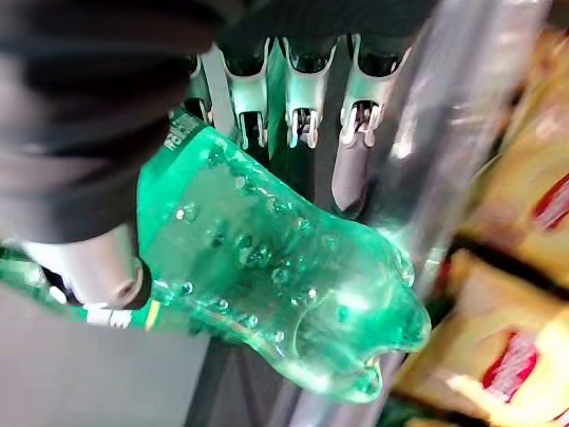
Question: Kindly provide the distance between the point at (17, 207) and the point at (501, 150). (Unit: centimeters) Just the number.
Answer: 41.5

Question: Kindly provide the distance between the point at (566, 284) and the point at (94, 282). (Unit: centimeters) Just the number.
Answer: 43.9

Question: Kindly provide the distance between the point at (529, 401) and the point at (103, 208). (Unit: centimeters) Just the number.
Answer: 42.9

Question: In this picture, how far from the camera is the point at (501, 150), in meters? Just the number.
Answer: 0.367

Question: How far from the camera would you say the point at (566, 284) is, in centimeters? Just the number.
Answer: 36.4

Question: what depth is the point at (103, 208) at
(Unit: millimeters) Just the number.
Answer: 63

